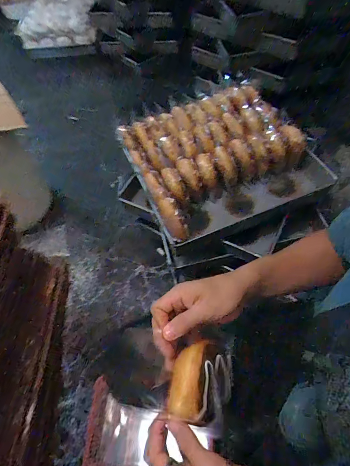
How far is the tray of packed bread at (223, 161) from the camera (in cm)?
71.3
